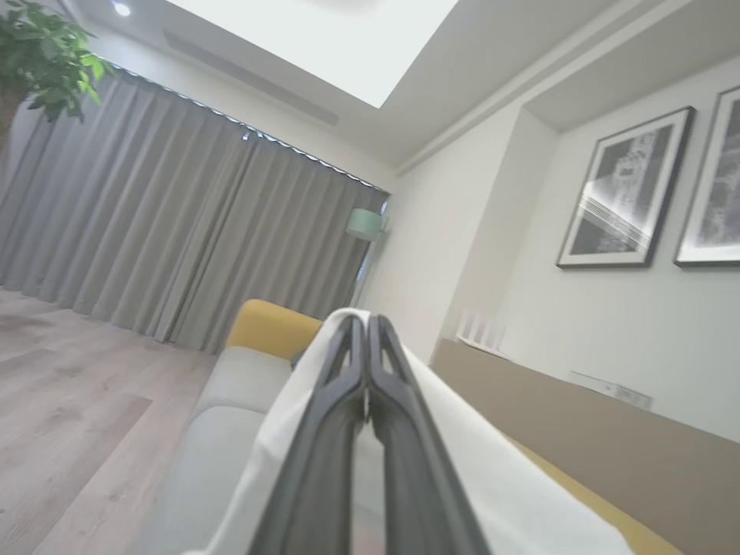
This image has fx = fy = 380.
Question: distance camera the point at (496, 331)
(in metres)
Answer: 1.869

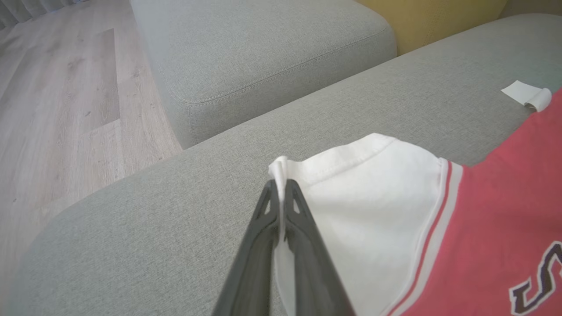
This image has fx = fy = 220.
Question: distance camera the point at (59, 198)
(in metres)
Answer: 0.715

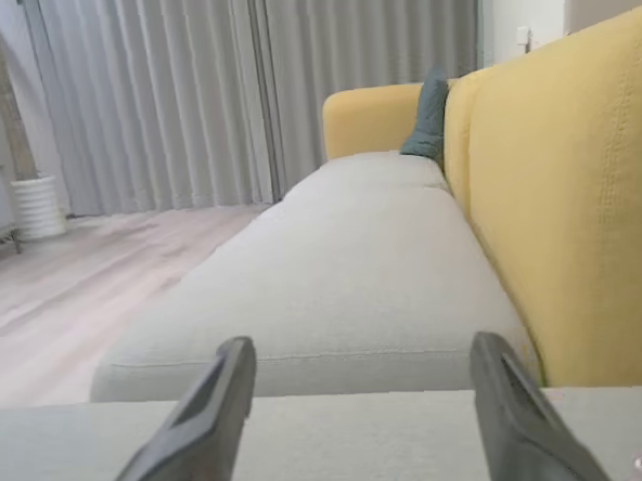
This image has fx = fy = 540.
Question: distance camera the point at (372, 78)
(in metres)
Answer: 3.681

